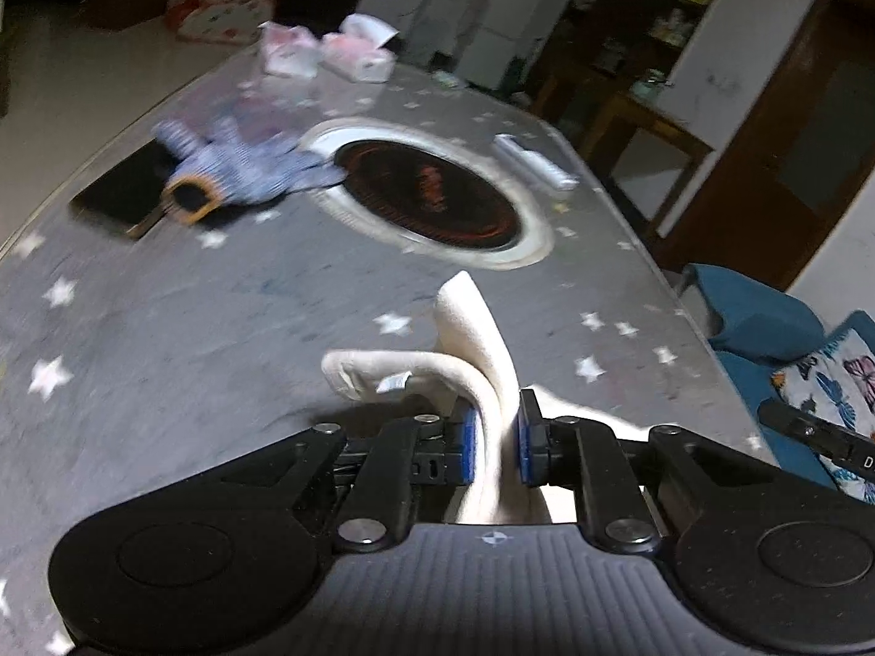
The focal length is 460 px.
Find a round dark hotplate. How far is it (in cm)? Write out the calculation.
Location: (426, 194)
Endpoints: (334, 156), (519, 233)
Size in pixels = √((519 - 334)² + (233 - 156)²) = 200 px
True size ≈ 23.0 cm
Distance from the camera = focal length × true size / size in pixels = 460 × 23.0 / 200 = 52.9 cm
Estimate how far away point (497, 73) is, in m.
4.32
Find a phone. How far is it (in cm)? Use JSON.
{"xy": [121, 200], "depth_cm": 25.7}
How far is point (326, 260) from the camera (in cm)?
33.3
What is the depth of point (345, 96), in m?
0.64
